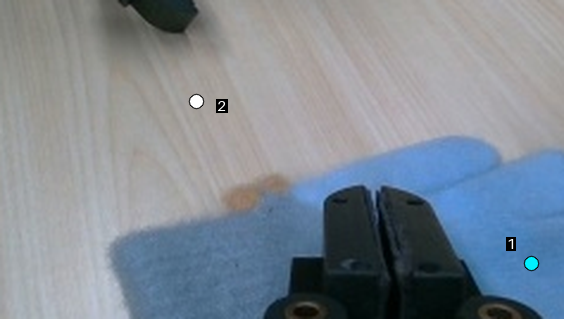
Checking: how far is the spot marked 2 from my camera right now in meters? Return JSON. {"result_m": 0.183}
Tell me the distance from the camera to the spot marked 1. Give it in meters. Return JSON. {"result_m": 0.116}
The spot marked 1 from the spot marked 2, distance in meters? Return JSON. {"result_m": 0.119}
